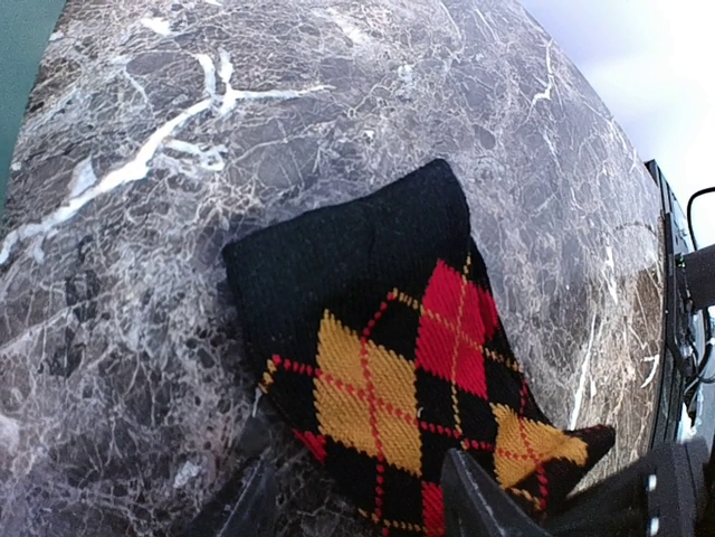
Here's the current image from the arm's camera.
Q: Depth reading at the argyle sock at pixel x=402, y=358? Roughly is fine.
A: 0.12 m.
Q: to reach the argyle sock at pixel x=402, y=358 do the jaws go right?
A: Yes.
